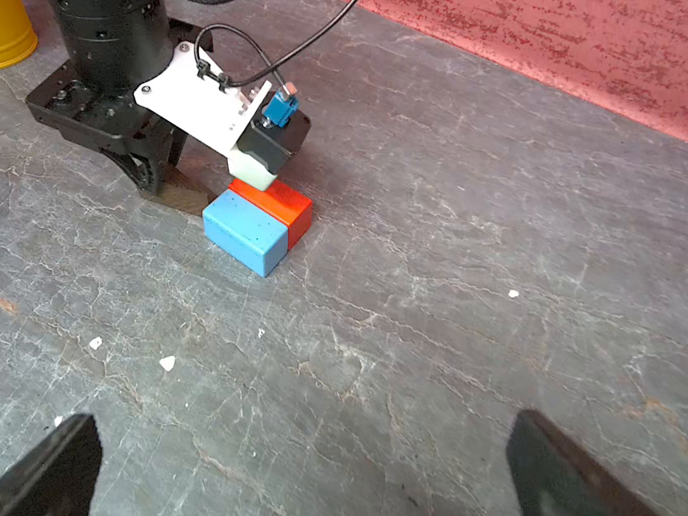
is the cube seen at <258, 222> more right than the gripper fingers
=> No.
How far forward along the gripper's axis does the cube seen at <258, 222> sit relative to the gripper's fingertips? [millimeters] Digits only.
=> 200
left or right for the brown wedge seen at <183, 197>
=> left
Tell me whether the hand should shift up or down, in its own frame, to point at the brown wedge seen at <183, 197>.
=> down
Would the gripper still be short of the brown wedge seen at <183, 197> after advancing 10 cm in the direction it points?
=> Yes.
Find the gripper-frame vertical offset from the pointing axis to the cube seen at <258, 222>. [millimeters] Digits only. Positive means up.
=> -60
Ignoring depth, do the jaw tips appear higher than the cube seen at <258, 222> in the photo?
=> No.
